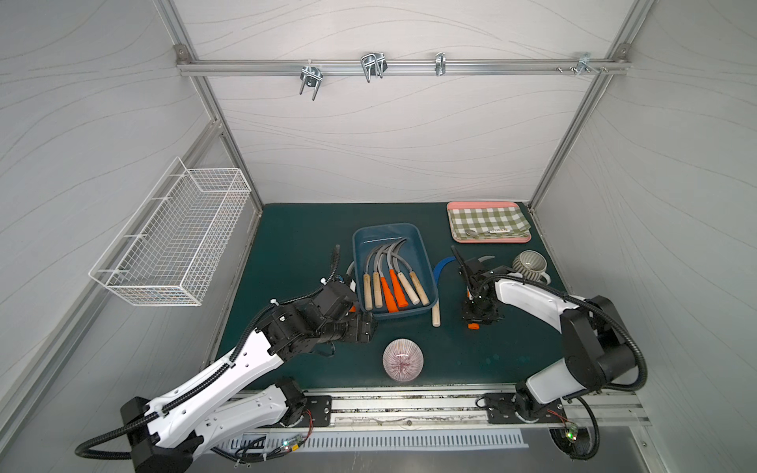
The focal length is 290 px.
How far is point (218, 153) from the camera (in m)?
0.986
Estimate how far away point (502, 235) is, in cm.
113.5
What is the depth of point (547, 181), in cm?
114.7
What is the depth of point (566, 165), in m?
1.064
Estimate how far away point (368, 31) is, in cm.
77.8
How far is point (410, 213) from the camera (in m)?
1.189
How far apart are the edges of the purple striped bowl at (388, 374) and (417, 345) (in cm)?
11.3
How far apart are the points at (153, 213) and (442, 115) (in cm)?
86.2
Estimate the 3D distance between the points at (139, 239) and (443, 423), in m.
0.836
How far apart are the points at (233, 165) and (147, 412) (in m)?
0.863
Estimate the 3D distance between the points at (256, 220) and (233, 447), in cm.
80.9
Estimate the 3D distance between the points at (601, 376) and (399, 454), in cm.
50.5
